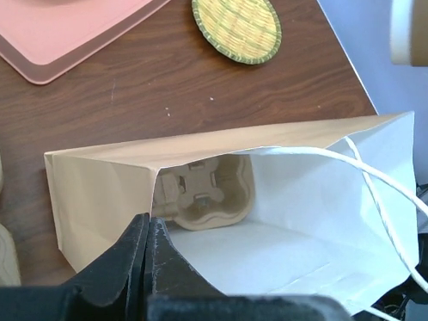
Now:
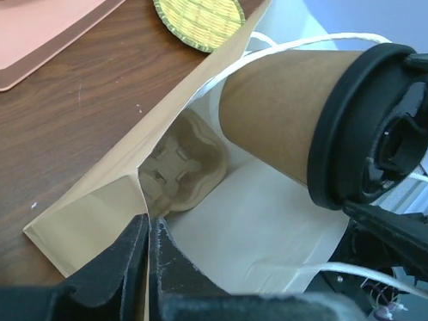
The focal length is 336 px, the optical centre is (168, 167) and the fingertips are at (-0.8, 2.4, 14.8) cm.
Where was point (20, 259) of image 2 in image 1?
[43, 244]
